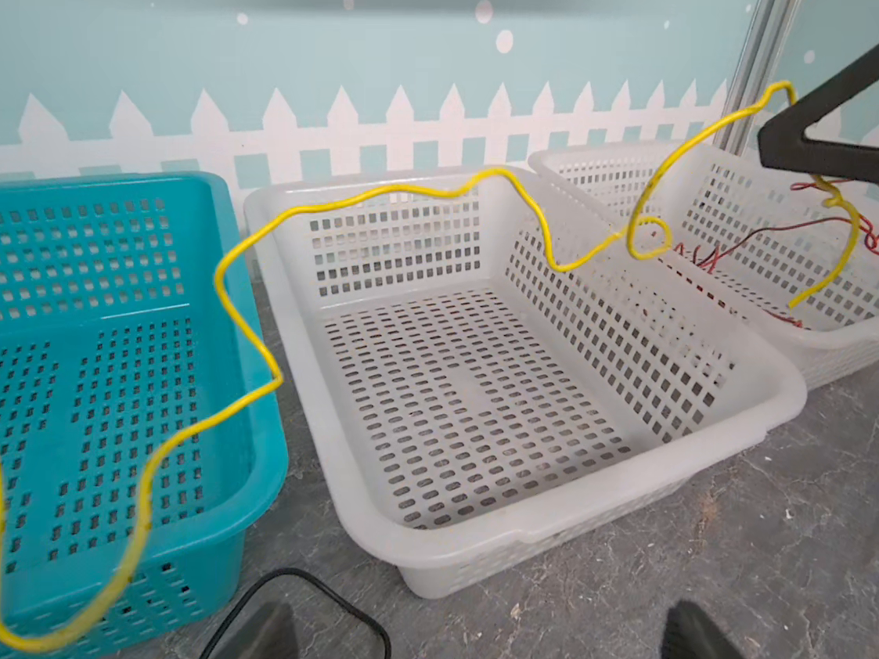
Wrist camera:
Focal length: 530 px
The along-axis distance from the fingertips to the white basket @ <515, 397> works out to twenty-eight centimetres.
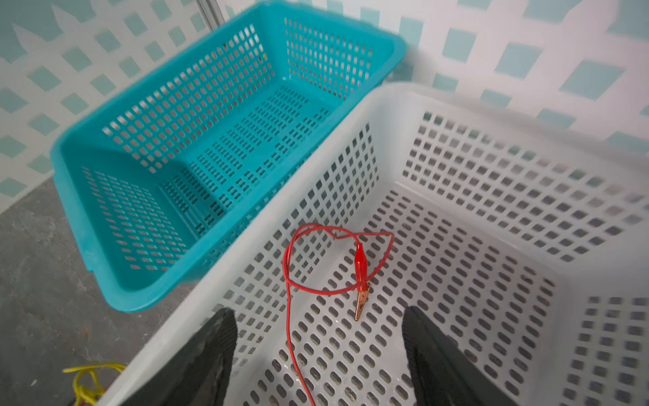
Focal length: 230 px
The along-axis distance from the fingertips to the teal basket @ <172, 165> works out to twenty-seven centimetres.
